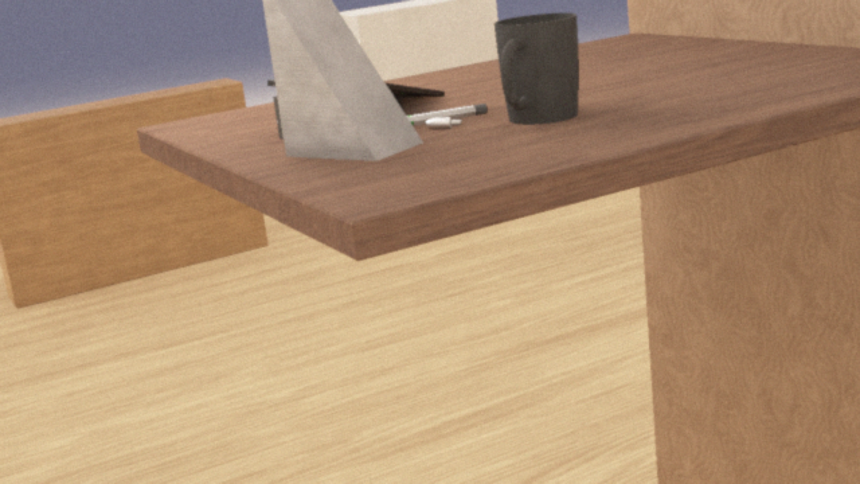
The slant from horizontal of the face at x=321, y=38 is 57 deg.
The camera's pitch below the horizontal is 16 deg.
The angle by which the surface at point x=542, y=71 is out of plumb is 4 deg.
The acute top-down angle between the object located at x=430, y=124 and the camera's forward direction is 74 deg.
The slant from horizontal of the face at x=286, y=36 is 89 deg.
